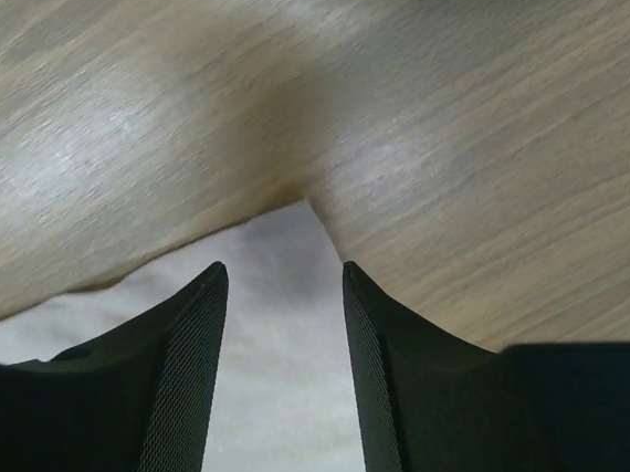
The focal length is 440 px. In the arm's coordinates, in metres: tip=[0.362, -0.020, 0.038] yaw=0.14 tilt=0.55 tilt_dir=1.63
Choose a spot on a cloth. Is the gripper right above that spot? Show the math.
Cloth: pixel (283, 422)
Where the gripper would land: (281, 246)
Error right in the picture ≈ -0.002 m
Error up in the picture ≈ -0.092 m
Picture right, in the arm's axes = (cos(yaw), sin(yaw)) = (cos(0.14), sin(0.14)) = (0.990, 0.140)
Picture up, in the arm's axes = (-sin(yaw), cos(yaw)) = (-0.140, 0.990)
Move = error right · picture right + error up · picture up = -0.002 · (0.990, 0.140) + (-0.092) · (-0.140, 0.990) = (0.011, -0.091) m
New position = tip + move = (0.362, -0.020) + (0.011, -0.091) = (0.373, -0.111) m
Distance to move = √(0.011² + (-0.091)²) = 0.092 m
Lined up (within 0.02 m)? 0.092 ≥ 0.02, so no
